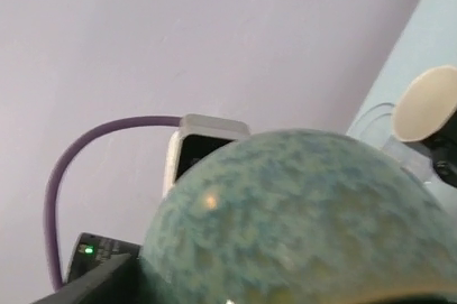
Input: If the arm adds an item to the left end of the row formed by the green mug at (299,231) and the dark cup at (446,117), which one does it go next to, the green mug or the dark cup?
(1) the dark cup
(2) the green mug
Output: 2
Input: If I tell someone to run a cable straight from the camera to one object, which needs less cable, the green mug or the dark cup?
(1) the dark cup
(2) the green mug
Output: 2
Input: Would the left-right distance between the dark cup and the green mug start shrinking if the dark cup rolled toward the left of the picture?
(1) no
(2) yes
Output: 2
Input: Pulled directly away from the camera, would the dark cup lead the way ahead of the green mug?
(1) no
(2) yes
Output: 2
